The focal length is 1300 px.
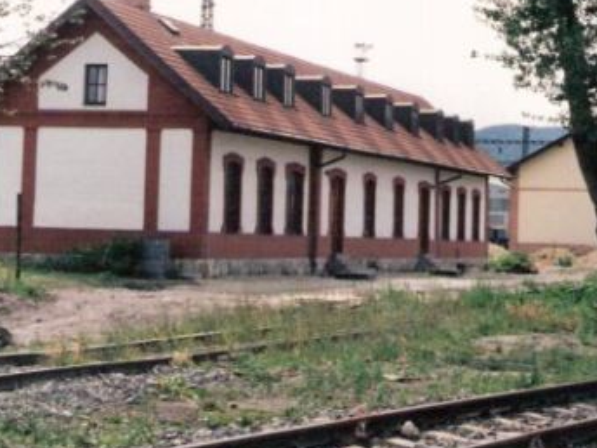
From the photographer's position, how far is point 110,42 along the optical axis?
107ft

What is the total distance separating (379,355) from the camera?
15.3 meters

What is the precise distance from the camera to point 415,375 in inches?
550

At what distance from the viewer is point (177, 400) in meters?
11.8

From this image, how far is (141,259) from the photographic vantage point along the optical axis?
99.6ft

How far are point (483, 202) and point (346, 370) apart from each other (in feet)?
127

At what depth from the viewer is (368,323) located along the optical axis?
18.4 meters

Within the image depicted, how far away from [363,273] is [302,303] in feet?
46.7

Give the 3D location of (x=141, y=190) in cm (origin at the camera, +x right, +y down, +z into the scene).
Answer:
(-384, -84, 3228)

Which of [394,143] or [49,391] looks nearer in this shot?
[49,391]

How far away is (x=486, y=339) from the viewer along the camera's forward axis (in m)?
18.4

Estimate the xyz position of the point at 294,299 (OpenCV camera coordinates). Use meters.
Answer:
(-0.07, 1.32, 22.97)

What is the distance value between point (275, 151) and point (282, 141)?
1.11ft

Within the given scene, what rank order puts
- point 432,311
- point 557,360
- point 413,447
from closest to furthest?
1. point 413,447
2. point 557,360
3. point 432,311

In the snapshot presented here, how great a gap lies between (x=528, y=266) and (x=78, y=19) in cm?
2280

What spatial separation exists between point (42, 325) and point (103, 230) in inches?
527

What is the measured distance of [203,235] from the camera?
31.5 m

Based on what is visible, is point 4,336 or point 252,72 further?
point 252,72

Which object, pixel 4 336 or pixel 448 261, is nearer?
pixel 4 336

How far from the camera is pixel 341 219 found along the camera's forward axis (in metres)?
38.5

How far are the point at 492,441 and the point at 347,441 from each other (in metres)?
1.09

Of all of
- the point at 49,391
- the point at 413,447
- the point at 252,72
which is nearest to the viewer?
the point at 413,447

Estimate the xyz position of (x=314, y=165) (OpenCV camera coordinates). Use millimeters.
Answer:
(468, -1645, 36909)
